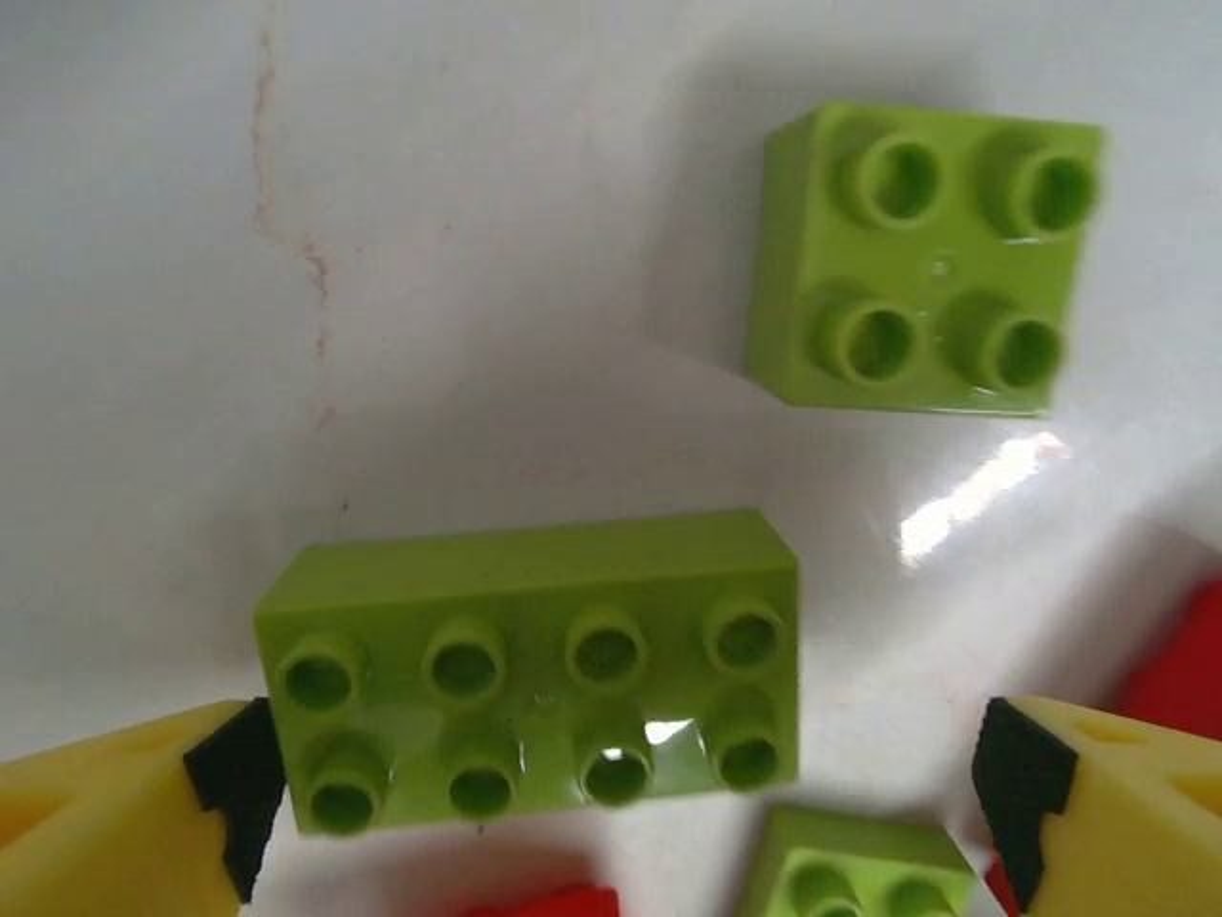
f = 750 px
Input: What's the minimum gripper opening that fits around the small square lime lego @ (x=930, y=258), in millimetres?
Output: That'd be about 35 millimetres.
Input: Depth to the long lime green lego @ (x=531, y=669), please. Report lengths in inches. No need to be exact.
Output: That's 3 inches.
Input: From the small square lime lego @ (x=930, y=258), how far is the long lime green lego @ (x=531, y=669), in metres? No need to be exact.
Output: approx 0.06 metres
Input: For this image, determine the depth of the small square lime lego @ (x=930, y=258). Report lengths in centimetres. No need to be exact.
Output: That's 8 centimetres.
